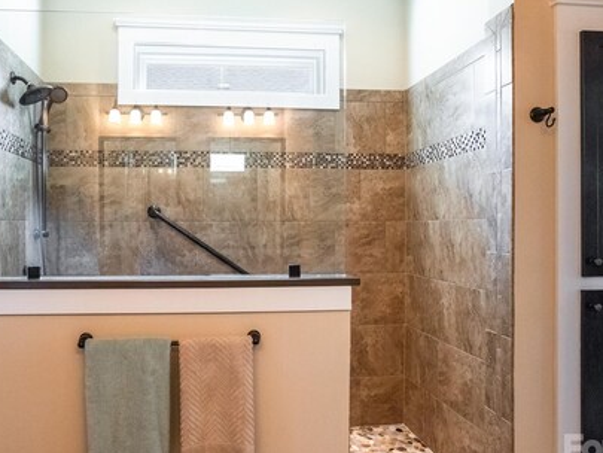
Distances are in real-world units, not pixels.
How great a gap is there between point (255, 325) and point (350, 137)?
179 cm

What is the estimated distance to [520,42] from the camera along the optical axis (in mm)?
2200

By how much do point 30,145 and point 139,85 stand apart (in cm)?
58

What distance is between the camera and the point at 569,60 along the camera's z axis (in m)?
2.21

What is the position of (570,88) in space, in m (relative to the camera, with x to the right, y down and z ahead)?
(1.03, -0.53, 2.21)

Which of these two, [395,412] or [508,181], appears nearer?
[508,181]

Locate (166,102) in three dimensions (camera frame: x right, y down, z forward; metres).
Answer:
(-0.60, -0.55, 2.35)

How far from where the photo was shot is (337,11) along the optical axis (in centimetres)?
349

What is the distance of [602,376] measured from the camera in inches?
88.2

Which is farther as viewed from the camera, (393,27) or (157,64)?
(393,27)

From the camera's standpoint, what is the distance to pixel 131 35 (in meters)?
2.70

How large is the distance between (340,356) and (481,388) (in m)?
0.89

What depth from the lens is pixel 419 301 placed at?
11.1ft

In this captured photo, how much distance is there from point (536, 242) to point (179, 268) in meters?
1.40

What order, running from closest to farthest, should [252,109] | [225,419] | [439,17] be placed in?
[225,419]
[252,109]
[439,17]

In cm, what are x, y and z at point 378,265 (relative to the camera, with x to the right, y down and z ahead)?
(48, 25, 352)

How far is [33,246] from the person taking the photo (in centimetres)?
212

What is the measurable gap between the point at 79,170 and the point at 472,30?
1979 millimetres

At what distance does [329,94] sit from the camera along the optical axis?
2.43 m

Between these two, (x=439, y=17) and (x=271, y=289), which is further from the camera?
(x=439, y=17)

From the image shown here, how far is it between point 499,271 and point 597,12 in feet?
3.56

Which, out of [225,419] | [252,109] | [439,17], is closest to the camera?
[225,419]

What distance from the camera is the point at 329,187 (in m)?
2.37
